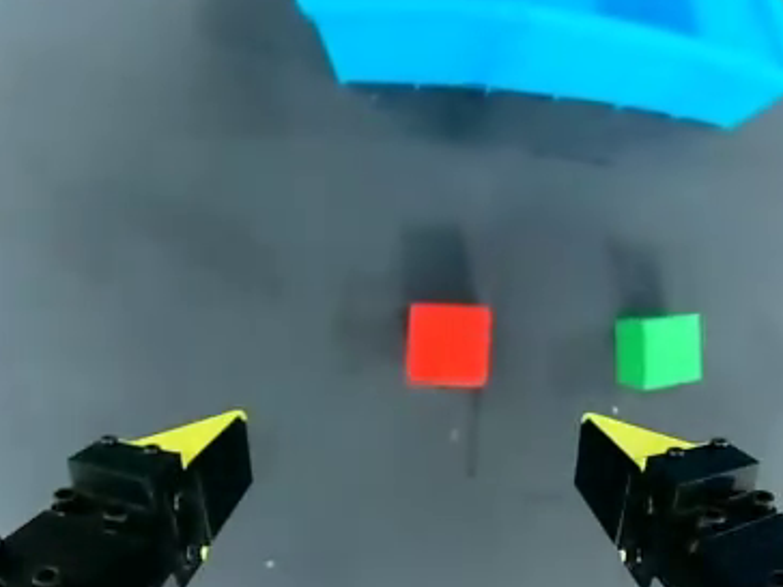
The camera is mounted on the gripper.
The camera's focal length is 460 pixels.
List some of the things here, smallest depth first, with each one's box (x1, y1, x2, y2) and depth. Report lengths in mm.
- green cube: [615, 314, 703, 391], 167 mm
- red cube: [407, 303, 493, 389], 168 mm

